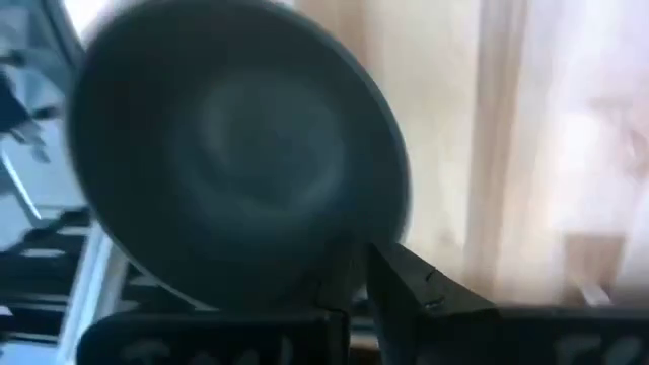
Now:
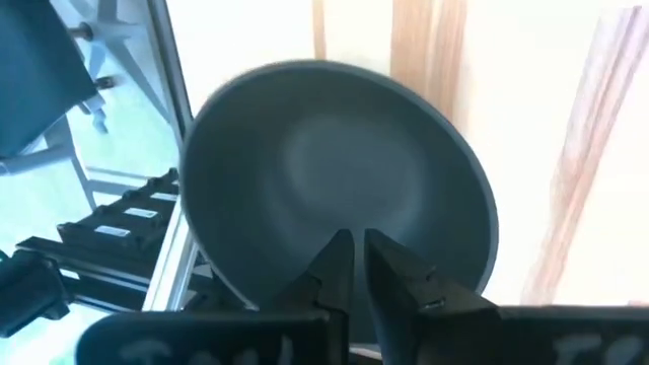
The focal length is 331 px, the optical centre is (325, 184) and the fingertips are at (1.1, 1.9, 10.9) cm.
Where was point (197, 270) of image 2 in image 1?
[132, 281]
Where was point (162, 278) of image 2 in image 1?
[87, 295]
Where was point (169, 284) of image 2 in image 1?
[95, 298]
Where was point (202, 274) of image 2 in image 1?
[138, 283]
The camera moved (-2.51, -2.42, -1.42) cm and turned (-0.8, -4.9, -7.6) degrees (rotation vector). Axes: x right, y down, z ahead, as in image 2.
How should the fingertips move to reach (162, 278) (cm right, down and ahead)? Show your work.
Match in image 1: (87, 295)
Lens distortion: small
With the camera's turn undone = (87, 295) rotated by (0.8, 4.9, 7.6) degrees = (117, 255)
Shift in x = 117 - 162 = -45 px
Pixels from centre = 117 - 325 = -208 px
Depth = (focal length · move right - pixels from centre · move ahead) / shift = (331 · (-2.51) - (-208) · (-1.42)) / (-45) = (-830.81 - 295.36) / (-45) = -1126.17 / (-45) = 25.0 cm
Right of the camera ≈ -12.5 cm
Down from the camera ≈ 7.2 cm
From the fingertips = (right, down, depth) - fingertips = (-12.5, 7.2, 25.0) - (1.1, 1.9, 10.9) = (-13.6, 5.3, 14.1) cm
Would closing now pinch that exact spot? no
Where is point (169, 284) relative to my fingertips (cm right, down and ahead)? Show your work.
Match in image 1: (95, 298)
Lens distortion: small
With the camera's turn undone = (95, 298) rotated by (0.8, 4.9, 7.6) degrees = (124, 259)
Shift in x = 124 - 169 = -45 px
Pixels from centre = 124 - 325 = -201 px
Depth = (focal length · move right - pixels from centre · move ahead) / shift = (331 · (-2.51) - (-201) · (-1.42)) / (-45) = (-830.81 - 285.42) / (-45) = -1116.23 / (-45) = 24.8 cm
Right of the camera = (x - centre x) · depth / focal length = (169 - 325) · 24.8 / 331 = -11.7 cm
Down from the camera = (y - centre y) · depth / focal length = (284 - 184) · 24.8 / 331 = 7.5 cm
From the fingertips = (right, down, depth) - fingertips = (-11.7, 7.5, 24.8) - (1.1, 1.9, 10.9) = (-12.8, 5.6, 13.9) cm
Would closing now pinch that exact spot? no
